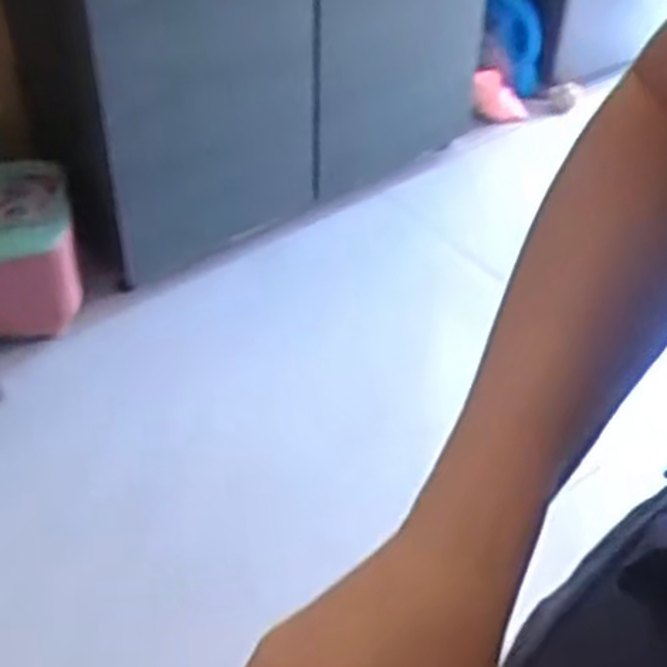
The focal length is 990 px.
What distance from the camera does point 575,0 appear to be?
6.185 feet

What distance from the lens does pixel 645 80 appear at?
0.381 metres

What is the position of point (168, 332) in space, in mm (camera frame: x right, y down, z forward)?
(-281, -2, 1694)

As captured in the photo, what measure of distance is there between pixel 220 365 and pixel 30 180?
0.444m

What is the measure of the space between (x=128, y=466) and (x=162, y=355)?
19.2 centimetres

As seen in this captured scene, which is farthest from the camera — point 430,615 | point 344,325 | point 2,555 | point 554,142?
point 554,142

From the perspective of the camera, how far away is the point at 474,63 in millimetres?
1986

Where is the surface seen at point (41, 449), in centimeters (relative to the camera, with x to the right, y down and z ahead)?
(-46.5, 18.4, 160.0)

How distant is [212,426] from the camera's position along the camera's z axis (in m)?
1.722

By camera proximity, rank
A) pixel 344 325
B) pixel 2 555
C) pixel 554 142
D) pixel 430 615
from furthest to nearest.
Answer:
pixel 554 142
pixel 344 325
pixel 2 555
pixel 430 615

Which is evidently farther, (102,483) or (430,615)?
(102,483)

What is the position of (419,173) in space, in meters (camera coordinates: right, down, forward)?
(0.162, -0.302, 1.868)

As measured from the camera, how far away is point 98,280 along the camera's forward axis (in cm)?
173.6

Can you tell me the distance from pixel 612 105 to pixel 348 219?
1413 millimetres

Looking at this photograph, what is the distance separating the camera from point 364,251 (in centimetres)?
181.8

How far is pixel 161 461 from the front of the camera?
5.545 ft

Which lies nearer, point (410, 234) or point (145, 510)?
point (145, 510)

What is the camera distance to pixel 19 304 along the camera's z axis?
157.1cm

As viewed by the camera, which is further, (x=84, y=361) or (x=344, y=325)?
(x=344, y=325)

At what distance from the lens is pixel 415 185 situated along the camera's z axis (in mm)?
1854

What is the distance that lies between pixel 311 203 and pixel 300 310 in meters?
0.363

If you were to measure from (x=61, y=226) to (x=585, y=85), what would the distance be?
1.128m

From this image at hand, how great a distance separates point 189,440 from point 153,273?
38.3cm
